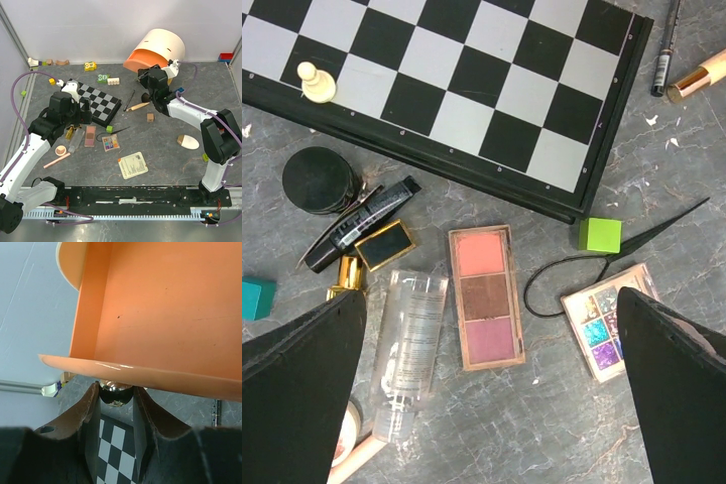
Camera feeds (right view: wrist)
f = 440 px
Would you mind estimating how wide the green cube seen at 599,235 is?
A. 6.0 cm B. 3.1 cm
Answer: B.
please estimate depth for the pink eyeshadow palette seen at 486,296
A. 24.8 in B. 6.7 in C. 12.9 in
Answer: C.
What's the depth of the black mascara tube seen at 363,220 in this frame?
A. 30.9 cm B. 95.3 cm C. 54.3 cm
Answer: A.
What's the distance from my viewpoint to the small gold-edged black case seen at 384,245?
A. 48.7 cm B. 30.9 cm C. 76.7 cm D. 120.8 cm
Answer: B.
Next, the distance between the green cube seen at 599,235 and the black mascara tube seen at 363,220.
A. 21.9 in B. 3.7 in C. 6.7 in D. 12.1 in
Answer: C.
